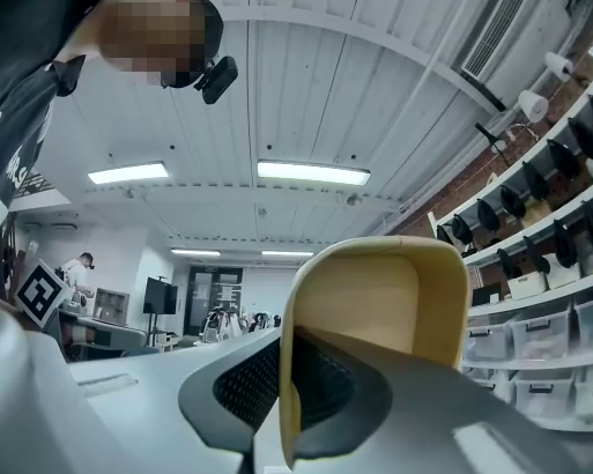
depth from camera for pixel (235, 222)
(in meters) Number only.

3.32

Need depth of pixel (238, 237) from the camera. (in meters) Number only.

3.96

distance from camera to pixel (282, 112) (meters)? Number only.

1.44

